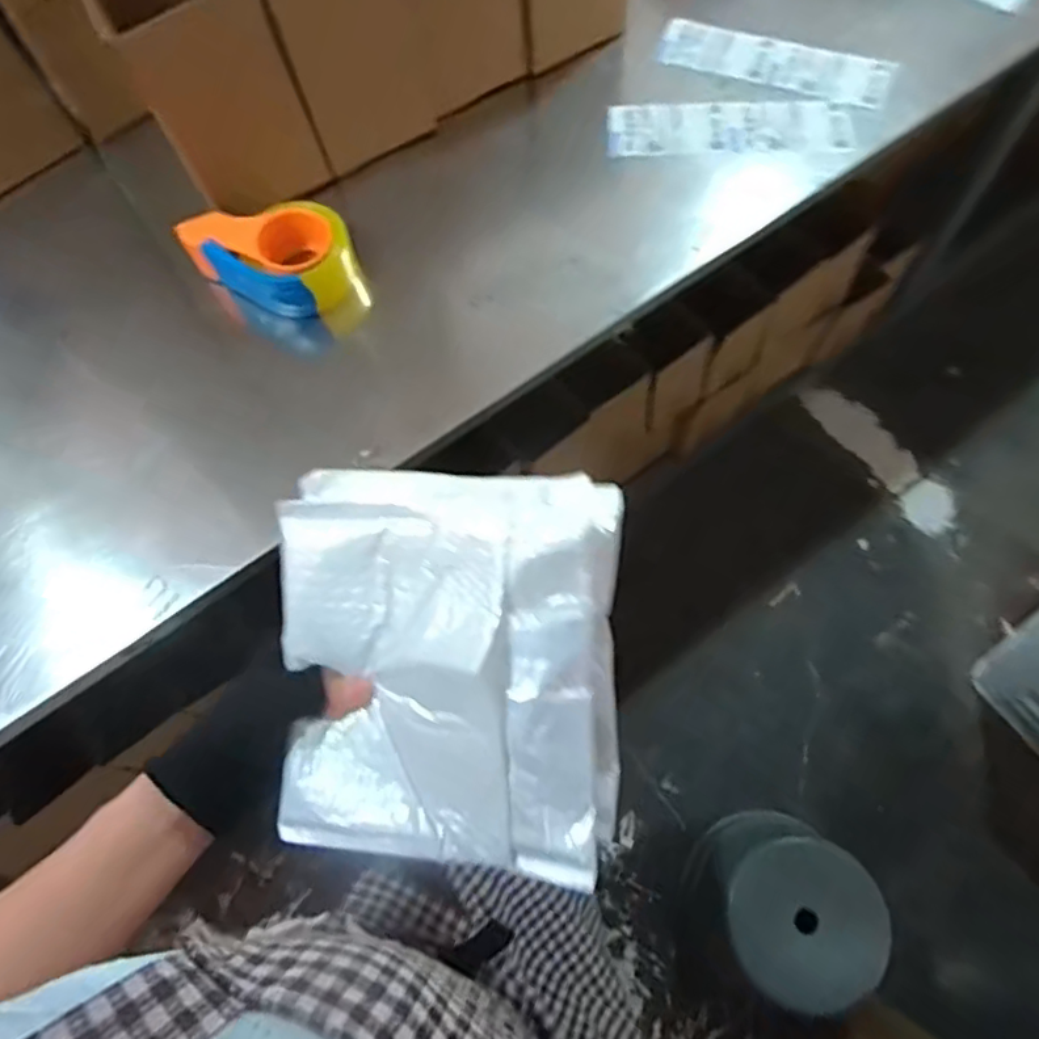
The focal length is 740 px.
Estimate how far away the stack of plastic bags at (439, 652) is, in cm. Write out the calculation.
Edges: (454, 475), (457, 862)
True size ≈ 21.6 cm
Size in the image = √((457 − 454)² + (862 − 475)²) = 387 px
Distance = focal length × true size / size in the image = 740 × 21.6 / 387 = 41.3 cm
